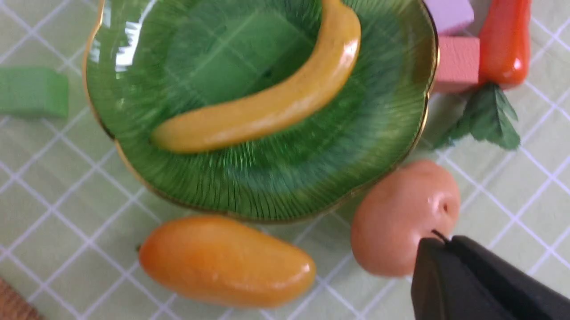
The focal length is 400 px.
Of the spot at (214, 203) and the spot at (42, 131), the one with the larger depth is the spot at (42, 131).
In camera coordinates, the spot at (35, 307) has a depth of 30cm.
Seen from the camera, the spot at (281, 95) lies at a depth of 28cm.
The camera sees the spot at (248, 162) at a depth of 30cm.
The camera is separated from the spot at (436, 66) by 28cm.
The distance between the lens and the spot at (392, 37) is 29cm.
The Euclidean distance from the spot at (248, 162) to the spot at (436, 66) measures 15cm.
